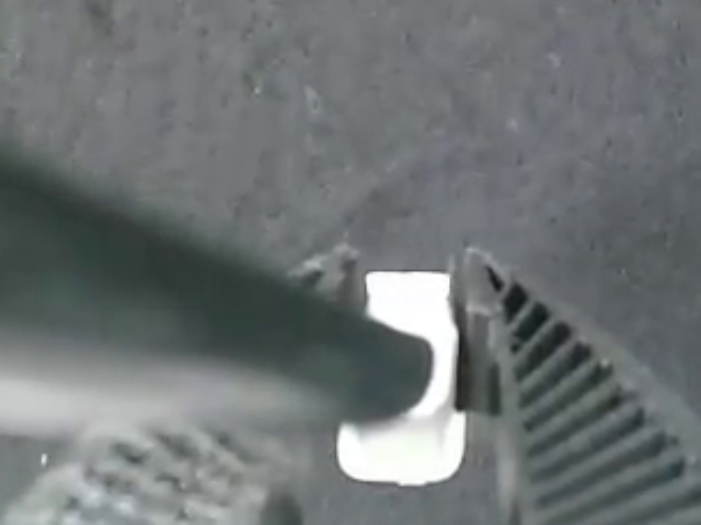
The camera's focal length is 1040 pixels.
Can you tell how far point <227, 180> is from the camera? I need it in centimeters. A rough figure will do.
18cm.
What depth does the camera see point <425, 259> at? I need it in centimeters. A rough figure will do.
17cm.
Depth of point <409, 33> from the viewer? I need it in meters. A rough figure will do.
0.18m.
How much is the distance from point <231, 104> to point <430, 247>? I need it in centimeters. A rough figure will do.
4cm.
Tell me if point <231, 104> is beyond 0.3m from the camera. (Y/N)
N.
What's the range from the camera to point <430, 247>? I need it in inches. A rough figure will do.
7in.
